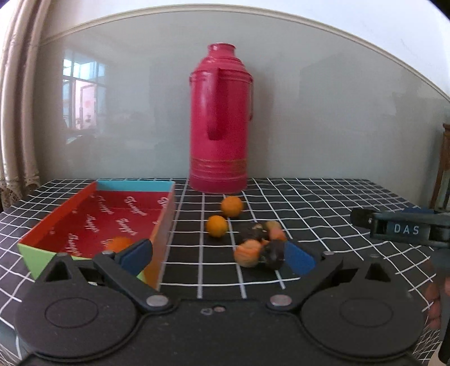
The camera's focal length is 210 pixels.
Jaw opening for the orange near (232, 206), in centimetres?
3.9 cm
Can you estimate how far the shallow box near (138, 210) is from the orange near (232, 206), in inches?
7.0 in
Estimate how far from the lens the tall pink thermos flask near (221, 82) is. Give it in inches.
15.6 in
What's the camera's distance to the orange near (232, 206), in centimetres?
36.3 cm
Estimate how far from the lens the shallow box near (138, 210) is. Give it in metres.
0.377 m
